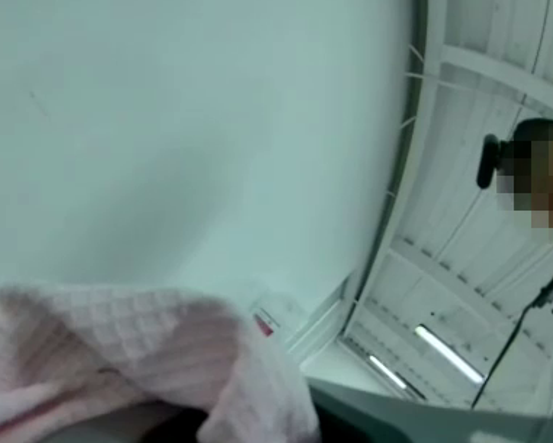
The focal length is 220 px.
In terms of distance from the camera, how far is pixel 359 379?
5163mm

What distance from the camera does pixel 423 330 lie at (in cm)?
247.1

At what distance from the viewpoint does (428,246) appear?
2206 mm

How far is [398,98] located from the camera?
4.464ft

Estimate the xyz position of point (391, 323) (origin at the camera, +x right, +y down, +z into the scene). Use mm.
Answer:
(2201, 1802, 3595)

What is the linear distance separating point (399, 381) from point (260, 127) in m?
6.624

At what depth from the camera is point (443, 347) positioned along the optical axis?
2285 millimetres

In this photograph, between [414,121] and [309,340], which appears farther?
[309,340]

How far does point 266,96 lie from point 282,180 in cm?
35.0

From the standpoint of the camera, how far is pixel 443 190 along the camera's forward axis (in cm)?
175.5

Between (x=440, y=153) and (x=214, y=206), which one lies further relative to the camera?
(x=440, y=153)

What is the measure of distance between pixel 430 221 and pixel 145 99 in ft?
7.978

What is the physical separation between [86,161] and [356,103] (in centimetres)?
115.0

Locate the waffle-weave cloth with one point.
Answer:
[121,355]

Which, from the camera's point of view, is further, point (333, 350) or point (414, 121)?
point (333, 350)

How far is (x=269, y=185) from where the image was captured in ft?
3.004

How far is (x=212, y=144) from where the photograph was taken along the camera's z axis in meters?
0.655

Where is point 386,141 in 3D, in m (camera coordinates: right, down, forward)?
(0.791, -0.598, 1.540)
